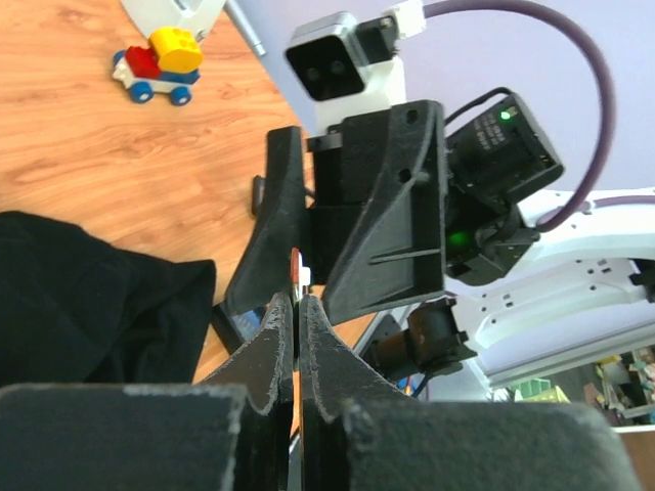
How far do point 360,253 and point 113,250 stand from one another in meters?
0.283

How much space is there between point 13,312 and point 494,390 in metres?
0.892

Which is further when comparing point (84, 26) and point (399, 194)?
point (84, 26)

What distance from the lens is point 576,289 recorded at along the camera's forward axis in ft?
1.636

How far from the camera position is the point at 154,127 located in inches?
21.07

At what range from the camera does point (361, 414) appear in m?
0.034

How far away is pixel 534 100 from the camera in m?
0.734

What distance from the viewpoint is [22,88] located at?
42.0 cm

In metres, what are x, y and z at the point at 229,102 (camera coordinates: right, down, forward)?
(-0.155, -0.225, 0.689)

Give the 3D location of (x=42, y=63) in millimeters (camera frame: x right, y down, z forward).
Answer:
(-304, -194, 452)

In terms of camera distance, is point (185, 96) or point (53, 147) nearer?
point (53, 147)

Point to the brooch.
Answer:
(298, 268)

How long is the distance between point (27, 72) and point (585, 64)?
749 mm

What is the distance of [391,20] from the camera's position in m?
0.246

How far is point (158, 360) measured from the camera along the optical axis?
0.353 m

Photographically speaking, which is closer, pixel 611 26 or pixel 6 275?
pixel 6 275

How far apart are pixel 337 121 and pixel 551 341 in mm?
745

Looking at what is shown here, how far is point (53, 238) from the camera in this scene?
0.348 m
